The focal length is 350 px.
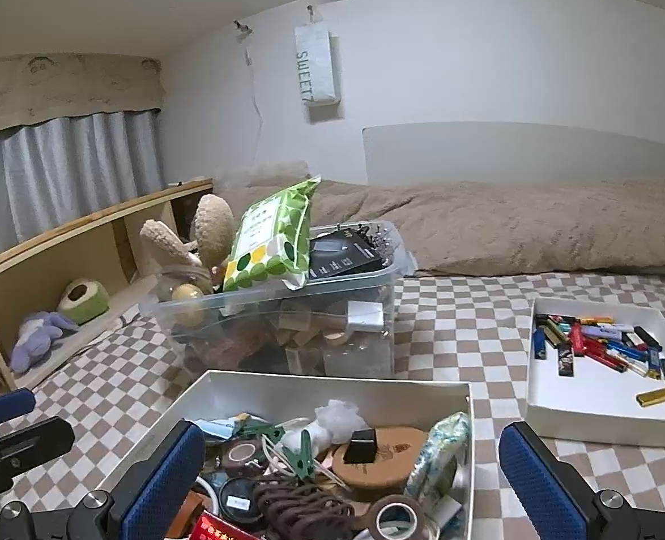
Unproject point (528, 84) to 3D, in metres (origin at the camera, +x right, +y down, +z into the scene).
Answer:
(0.612, -0.634, 0.892)

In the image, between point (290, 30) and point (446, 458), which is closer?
point (446, 458)

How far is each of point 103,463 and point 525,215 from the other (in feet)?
3.29

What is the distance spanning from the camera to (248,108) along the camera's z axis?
1204 millimetres

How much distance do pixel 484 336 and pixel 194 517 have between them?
517mm

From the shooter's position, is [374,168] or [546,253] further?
[374,168]

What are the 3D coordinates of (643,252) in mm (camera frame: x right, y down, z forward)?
(753, -82, 606)

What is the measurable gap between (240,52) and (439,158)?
0.84 meters

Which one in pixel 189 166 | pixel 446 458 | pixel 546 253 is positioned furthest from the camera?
pixel 189 166

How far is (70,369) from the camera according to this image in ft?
2.01

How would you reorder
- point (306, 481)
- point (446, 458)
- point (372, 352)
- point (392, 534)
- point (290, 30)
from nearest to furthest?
point (392, 534), point (446, 458), point (306, 481), point (372, 352), point (290, 30)

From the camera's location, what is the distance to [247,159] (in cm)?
127.6

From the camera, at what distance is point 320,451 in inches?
12.00

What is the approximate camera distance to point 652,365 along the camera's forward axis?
356 mm

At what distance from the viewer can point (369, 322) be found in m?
0.43

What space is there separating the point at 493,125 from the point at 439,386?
98.2 cm

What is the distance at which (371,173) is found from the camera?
1.16m

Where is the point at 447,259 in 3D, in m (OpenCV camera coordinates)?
(0.281, -0.030, 0.830)

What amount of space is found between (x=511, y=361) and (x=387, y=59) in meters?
1.01

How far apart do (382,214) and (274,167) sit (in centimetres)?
44.4

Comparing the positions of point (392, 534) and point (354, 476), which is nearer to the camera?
point (392, 534)

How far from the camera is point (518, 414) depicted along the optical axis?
37.3cm

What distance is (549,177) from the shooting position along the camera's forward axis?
962 millimetres
